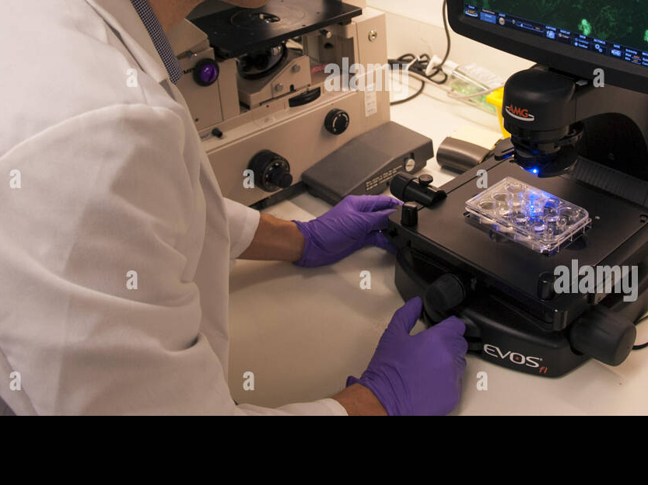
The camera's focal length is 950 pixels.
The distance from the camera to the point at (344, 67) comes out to 138.1 centimetres.
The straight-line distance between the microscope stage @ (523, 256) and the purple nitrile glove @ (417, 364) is 16.5 centimetres.
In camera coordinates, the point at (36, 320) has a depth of 73.9 centimetres.
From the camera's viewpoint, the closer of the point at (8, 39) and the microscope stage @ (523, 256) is the point at (8, 39).
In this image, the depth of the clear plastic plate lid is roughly 105.9 centimetres.
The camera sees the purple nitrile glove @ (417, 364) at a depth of 94.5 centimetres.
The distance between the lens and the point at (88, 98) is 77.1 centimetres.
